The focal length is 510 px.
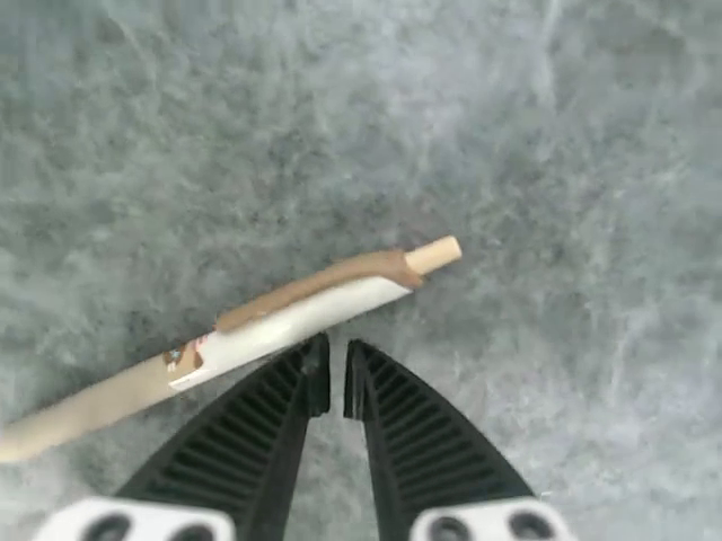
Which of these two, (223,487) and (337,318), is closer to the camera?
(223,487)

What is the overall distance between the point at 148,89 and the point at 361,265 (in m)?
0.063

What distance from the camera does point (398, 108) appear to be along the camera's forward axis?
11.2 centimetres

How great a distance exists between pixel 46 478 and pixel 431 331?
4.95 inches

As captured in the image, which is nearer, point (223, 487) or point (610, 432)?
point (223, 487)

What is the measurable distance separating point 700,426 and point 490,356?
5.4cm

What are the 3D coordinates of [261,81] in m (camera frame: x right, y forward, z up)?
(-0.024, 0.113, 0.042)

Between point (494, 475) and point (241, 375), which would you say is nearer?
point (494, 475)

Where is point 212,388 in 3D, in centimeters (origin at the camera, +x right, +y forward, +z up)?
(-4.3, 13.8, -3.2)

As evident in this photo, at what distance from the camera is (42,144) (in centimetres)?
12.3

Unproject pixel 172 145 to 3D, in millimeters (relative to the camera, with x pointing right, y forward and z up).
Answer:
(-47, 120, 29)

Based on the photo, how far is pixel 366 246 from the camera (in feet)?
0.400

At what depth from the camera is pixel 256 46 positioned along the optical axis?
0.366ft

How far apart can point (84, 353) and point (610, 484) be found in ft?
0.474

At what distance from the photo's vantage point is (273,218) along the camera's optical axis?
0.122 meters

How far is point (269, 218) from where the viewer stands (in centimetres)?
12.2

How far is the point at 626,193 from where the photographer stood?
4.41 inches

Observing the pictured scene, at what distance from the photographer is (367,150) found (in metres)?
0.115

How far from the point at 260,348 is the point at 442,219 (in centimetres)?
5.4

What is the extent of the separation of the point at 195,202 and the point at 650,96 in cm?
10.4

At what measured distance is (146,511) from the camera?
73 mm
